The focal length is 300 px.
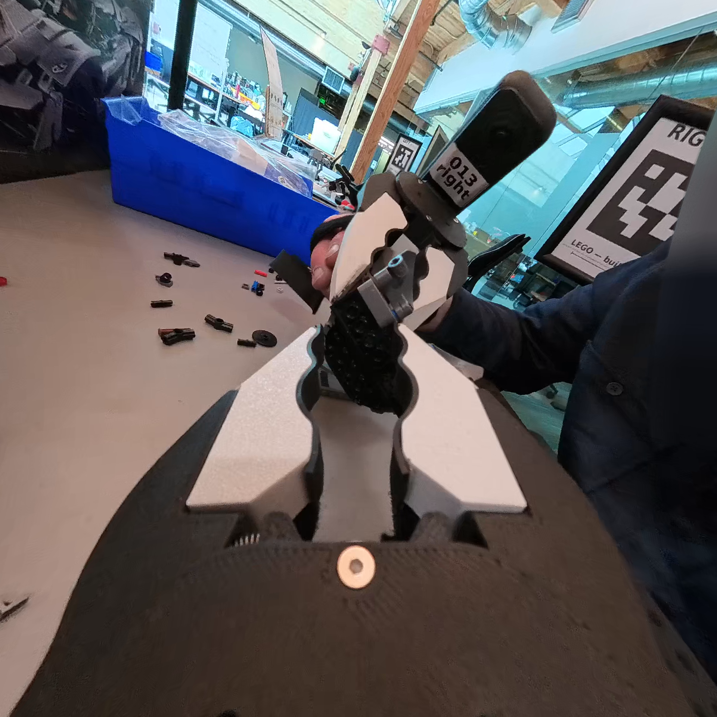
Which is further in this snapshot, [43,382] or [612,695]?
[43,382]

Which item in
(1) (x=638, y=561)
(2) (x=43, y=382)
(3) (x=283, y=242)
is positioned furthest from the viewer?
(3) (x=283, y=242)

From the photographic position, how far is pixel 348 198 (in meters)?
2.528

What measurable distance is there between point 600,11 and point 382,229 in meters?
4.218

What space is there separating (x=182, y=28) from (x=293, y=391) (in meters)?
1.539

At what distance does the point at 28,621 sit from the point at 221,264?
34.5 centimetres

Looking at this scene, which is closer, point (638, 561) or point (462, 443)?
point (462, 443)

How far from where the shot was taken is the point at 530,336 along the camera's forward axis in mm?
428

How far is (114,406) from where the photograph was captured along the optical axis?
0.175 meters

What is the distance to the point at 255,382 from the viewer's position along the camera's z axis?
96 millimetres

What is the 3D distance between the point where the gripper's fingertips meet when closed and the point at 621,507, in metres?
0.331

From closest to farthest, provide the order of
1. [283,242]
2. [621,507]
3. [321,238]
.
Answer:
[321,238], [621,507], [283,242]

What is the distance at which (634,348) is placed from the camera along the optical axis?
0.317 metres

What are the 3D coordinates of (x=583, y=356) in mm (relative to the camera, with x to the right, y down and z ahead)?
(279, -3, 373)

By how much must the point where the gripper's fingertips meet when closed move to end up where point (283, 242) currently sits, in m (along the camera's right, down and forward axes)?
(-0.113, -0.160, 0.304)

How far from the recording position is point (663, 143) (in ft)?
1.765

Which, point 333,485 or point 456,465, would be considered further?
point 333,485

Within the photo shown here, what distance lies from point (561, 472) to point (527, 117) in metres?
0.207

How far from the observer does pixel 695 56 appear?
2.430m

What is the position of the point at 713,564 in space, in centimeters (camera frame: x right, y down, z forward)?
(27.6, 16.0, 23.4)

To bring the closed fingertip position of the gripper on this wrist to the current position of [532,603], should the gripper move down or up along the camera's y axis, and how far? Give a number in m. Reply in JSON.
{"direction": "down", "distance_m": 0.052}

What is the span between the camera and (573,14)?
275.3 centimetres

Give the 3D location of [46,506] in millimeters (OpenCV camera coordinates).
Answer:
(-133, 63, 128)

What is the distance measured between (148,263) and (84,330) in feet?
0.415

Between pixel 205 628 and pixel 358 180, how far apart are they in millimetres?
4178

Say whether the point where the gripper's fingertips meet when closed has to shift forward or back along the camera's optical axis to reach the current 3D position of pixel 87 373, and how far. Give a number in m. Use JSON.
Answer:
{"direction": "forward", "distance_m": 0.031}

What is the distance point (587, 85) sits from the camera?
3.181m
